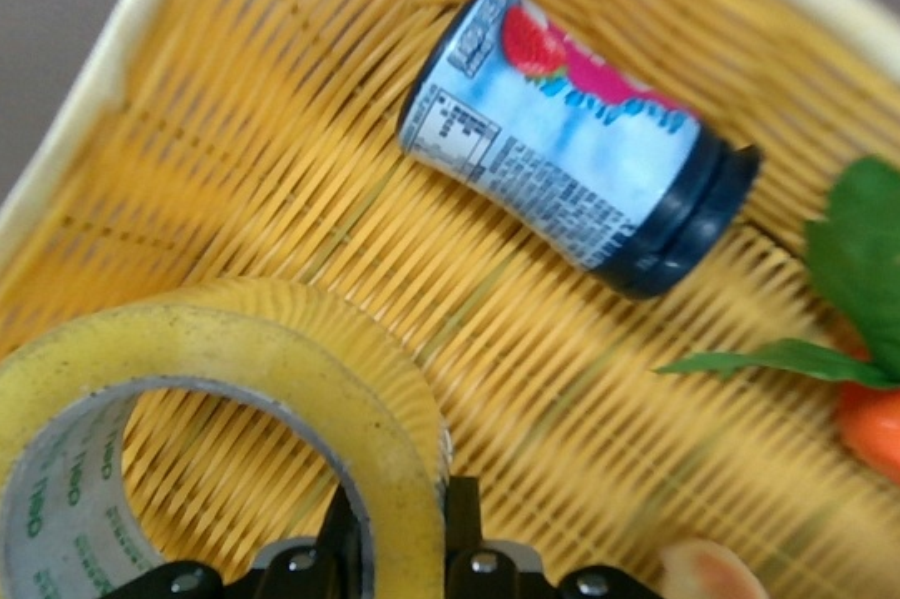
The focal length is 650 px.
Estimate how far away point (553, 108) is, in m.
0.145
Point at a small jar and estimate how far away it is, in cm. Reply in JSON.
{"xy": [601, 162], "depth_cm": 14.5}
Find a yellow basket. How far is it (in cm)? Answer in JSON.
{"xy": [220, 145], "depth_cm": 17.8}
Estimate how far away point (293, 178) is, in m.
0.198
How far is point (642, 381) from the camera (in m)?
0.202
